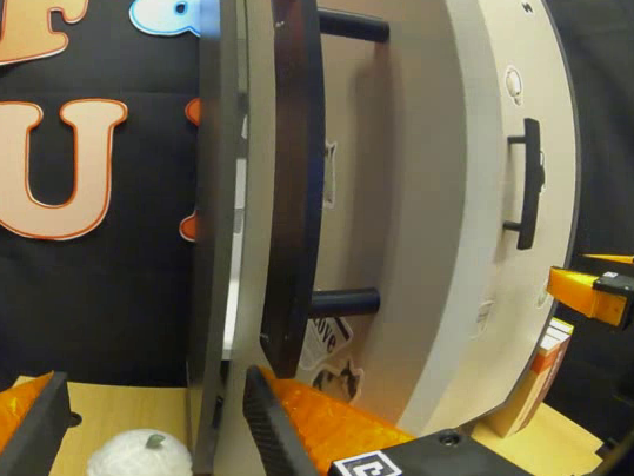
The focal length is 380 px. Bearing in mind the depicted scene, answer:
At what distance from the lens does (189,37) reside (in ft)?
1.92

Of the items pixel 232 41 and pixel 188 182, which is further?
pixel 188 182

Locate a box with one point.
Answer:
[540,377]

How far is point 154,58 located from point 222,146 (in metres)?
0.45

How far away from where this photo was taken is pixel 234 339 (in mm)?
341

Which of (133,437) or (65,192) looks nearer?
(133,437)

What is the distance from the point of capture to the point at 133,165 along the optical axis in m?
0.60

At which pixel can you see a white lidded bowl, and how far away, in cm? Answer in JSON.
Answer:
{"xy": [140, 471], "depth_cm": 31.7}

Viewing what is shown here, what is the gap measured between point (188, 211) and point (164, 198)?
0.176 feet

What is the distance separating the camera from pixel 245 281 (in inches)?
12.60

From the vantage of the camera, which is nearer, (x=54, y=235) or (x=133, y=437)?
(x=133, y=437)

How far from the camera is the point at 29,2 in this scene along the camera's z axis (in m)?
0.45

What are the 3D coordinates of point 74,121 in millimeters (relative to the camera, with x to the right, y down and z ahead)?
(-414, -237, 531)

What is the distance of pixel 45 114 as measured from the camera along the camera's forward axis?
51.0cm

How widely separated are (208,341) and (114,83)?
54.9 centimetres

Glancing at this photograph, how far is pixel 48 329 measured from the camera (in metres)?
0.61

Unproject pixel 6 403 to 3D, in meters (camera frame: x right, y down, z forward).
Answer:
(-0.090, 0.066, 0.080)

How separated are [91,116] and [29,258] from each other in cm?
34.3

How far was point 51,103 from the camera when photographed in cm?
51.3
